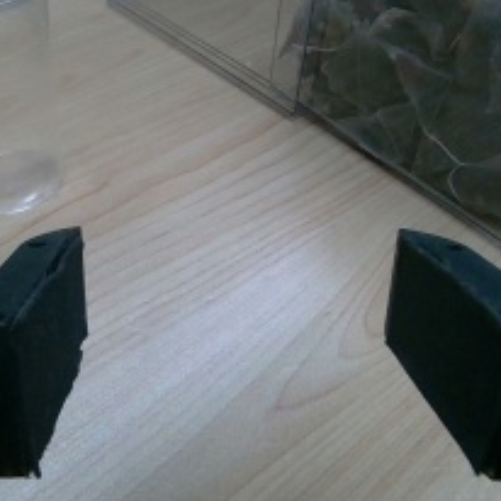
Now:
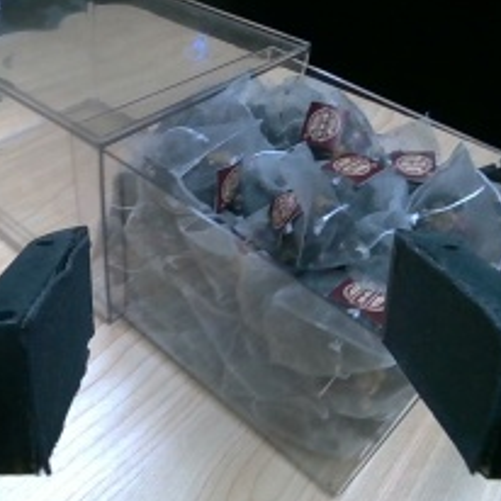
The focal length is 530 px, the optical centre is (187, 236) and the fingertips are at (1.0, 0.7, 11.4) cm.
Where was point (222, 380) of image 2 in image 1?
[415, 157]
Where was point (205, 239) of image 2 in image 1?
out of view
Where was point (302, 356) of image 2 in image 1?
out of view
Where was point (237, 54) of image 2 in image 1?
out of view
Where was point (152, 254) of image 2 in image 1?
[358, 21]
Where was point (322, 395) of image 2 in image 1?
out of view
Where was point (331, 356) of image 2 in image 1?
out of view
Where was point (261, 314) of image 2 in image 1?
[489, 52]
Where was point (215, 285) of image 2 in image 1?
[435, 33]
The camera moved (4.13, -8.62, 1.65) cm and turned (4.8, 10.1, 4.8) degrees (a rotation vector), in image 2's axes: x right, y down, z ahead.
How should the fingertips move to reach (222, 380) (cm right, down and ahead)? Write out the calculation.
Match in image 1: (415, 157)
Lens distortion: small
Corrected for the turn = (415, 157) rotated by (-4.8, -10.1, -4.8) degrees = (305, 191)
Parallax in y = 191 - 380 = -189 px
Pixels from centre = 191 - 236 = -45 px
Depth = (focal length × move down - pixels from centre × move ahead) / parallax = (530 × (-8.62) - (-45) × 1.65) / (-189) = (-4568.6 - (-74.25)) / (-189) = -4494.35 / (-189) = 23.8 cm
Right of the camera = (x - centre x) × depth / focal length = (222 - 187) × 23.8 / 530 = 1.6 cm
Down from the camera = (y - centre y) × depth / focal length = (380 - 236) × 23.8 / 530 = 6.5 cm
From the fingertips = (right, down, depth) - fingertips = (1.6, 6.5, 23.8) - (1.0, 0.7, 11.4) = (0.6, 5.8, 12.4) cm
Between the fingers? no
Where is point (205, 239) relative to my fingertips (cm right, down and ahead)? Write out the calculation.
Match in image 1: out of view, so can't triangulate
Estimated depth ≈ 19.6 cm
Right of the camera = (x - centre x) × depth / focal length = (205 - 187) × 19.6 / 530 = 0.7 cm
Down from the camera = (y - centre y) × depth / focal length = (239 - 236) × 19.6 / 530 = 0.1 cm
From the fingertips = (right, down, depth) - fingertips = (0.7, 0.1, 19.6) - (1.0, 0.7, 11.4) = (-0.3, -0.6, 8.2) cm
Between the fingers? no
